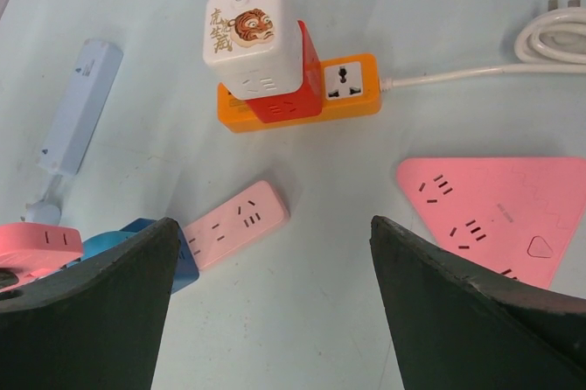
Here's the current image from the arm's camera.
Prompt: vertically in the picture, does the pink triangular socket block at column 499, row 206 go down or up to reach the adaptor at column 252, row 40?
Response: Up

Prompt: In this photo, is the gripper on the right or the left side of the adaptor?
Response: Right

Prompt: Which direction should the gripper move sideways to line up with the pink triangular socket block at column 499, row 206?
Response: Right

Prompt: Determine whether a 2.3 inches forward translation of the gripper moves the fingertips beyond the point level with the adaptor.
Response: No

